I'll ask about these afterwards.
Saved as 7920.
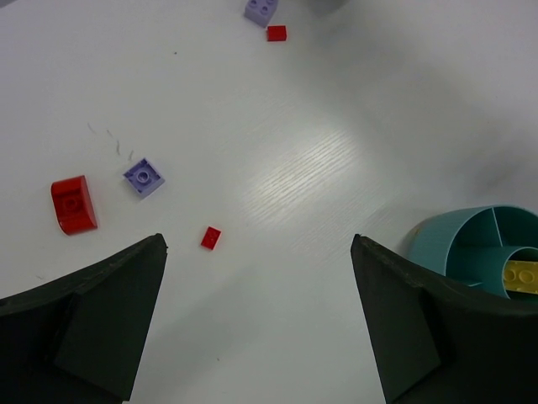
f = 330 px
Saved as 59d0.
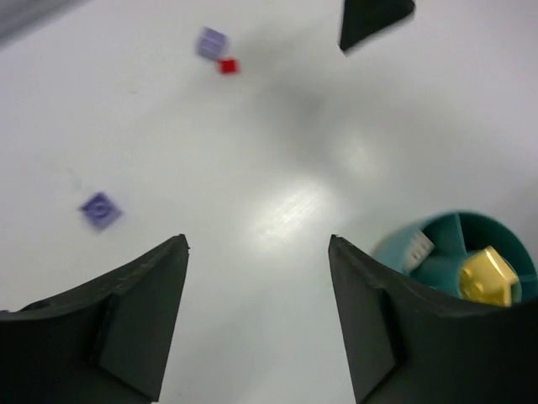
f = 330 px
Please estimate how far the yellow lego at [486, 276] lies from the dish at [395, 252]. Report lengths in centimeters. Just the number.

8.3

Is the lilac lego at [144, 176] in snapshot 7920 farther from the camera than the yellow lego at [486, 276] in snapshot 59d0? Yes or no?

Yes.

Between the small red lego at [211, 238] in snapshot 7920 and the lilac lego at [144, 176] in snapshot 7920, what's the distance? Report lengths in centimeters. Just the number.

10.4

